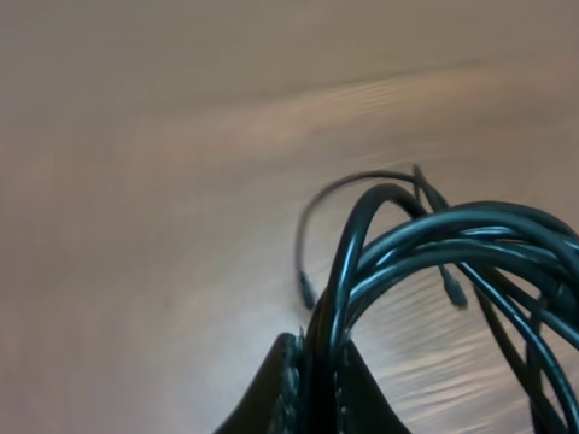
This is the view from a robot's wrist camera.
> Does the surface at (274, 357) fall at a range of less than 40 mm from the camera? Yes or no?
No.
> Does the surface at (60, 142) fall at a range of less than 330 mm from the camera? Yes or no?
No.
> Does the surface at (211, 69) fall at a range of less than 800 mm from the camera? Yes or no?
Yes.
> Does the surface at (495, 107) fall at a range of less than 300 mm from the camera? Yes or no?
No.
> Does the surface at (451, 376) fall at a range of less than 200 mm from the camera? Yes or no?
No.
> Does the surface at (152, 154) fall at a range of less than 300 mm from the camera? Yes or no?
No.
